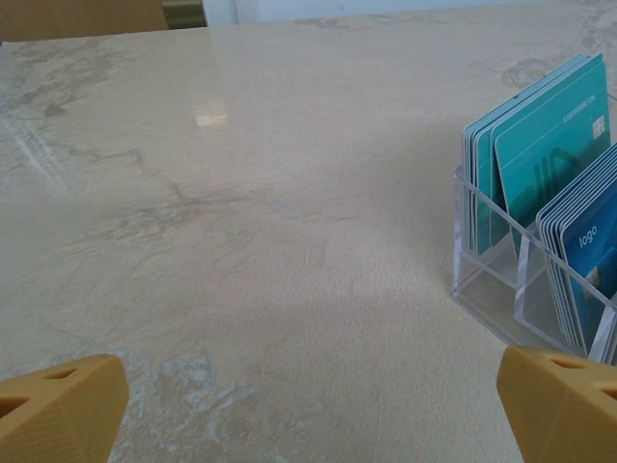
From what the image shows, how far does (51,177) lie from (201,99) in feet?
0.396

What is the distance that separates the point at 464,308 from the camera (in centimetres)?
17.6

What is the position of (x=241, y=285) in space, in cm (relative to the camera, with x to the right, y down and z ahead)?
(-3.2, 2.9, 18.9)

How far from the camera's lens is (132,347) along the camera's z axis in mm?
171

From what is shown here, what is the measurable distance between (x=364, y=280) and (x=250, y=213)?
7.7 cm

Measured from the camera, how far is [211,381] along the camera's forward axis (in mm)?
160

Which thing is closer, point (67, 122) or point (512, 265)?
point (512, 265)

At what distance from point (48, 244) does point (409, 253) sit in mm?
200

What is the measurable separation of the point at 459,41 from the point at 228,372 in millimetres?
344

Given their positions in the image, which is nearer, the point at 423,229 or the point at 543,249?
the point at 543,249

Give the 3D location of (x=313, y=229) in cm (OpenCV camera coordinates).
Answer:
(0.5, 0.0, 21.0)

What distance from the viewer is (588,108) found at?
165mm

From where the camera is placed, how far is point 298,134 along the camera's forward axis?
264 millimetres

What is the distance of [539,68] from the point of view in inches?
12.18

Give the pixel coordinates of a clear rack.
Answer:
[482, 280]

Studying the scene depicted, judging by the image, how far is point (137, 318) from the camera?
18.0cm

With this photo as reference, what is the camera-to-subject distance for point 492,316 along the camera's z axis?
0.171 m

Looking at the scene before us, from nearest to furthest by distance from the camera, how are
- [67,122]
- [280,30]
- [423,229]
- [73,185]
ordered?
[423,229], [73,185], [67,122], [280,30]
